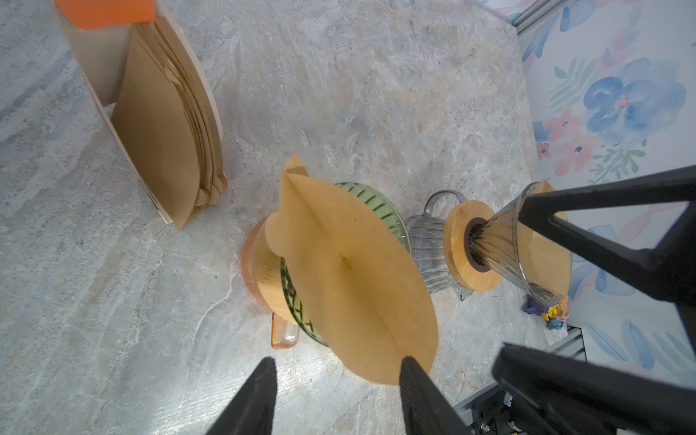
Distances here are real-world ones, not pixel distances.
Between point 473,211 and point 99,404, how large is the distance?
1.316 ft

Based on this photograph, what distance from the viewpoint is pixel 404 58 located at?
1.452ft

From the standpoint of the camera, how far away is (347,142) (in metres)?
0.361

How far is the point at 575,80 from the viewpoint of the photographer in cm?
61.0

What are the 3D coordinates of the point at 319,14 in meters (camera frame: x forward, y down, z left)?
(0.368, -0.272, 0.042)

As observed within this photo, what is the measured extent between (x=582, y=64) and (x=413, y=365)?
81.4 centimetres

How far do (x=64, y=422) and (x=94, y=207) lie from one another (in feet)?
0.538

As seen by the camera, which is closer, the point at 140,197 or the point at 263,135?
the point at 140,197

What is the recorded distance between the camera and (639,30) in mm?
523

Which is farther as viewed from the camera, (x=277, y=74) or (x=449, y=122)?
(x=449, y=122)

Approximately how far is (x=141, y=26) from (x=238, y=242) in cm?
18.0

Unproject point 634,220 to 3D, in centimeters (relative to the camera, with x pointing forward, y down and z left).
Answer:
(53.4, 0.7, -58.8)

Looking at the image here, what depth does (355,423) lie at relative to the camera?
0.308 meters

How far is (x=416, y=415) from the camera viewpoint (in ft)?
0.243

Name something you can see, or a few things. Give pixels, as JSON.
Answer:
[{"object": "coffee filter", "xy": [349, 267]}]

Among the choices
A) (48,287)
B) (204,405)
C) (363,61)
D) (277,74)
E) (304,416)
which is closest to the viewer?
(48,287)

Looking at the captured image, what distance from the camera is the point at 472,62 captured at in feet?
1.773

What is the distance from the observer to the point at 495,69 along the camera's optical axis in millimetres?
582
